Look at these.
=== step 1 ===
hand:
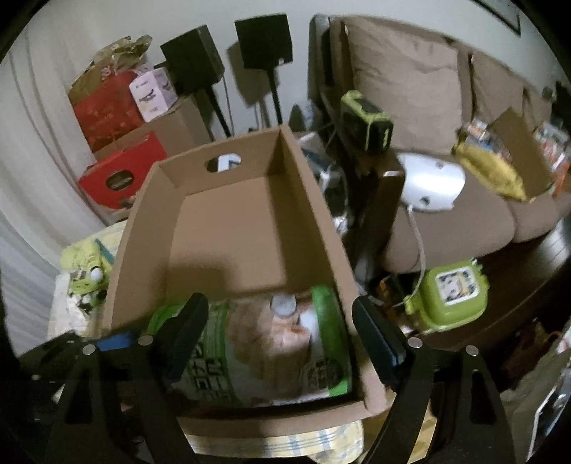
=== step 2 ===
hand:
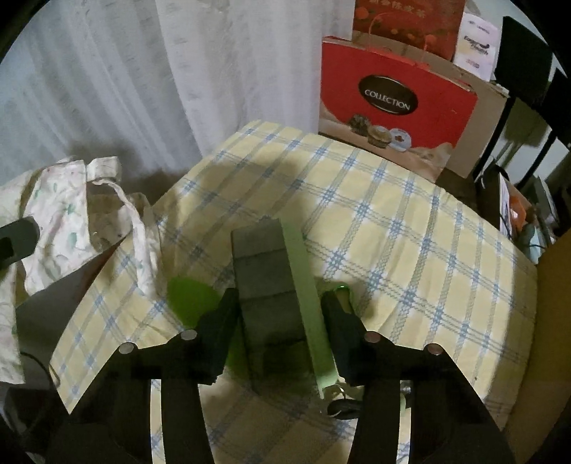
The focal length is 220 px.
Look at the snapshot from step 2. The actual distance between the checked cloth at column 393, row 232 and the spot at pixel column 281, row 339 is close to 0.11 m.
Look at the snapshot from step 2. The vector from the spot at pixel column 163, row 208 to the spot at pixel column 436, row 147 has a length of 0.47 m.
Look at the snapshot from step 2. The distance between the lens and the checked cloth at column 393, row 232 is 0.15 m.
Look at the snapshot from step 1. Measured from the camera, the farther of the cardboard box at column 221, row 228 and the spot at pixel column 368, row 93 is the spot at pixel column 368, row 93.
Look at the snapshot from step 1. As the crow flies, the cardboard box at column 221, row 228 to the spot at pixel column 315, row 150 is 0.47 m.
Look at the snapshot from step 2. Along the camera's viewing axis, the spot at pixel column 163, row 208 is 0.18 m out.
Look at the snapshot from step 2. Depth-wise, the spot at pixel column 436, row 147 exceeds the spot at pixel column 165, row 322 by 0.20 m.
